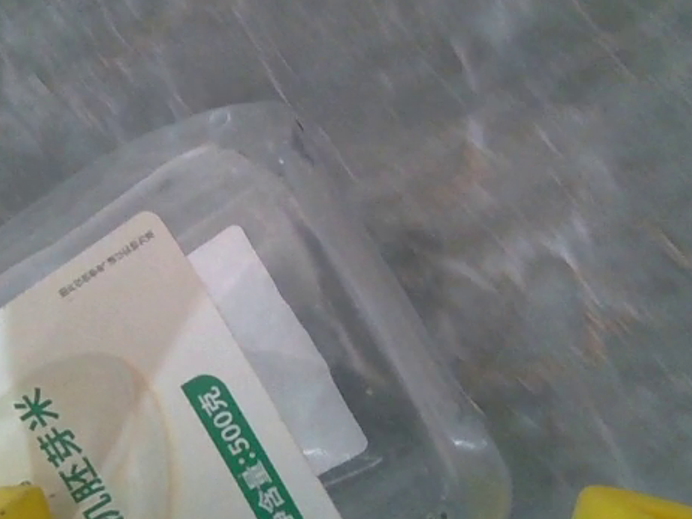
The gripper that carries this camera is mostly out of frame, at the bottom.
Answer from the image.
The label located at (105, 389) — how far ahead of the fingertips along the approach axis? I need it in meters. 0.009 meters
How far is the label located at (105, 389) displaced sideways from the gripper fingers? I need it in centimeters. 3.3 centimeters to the left
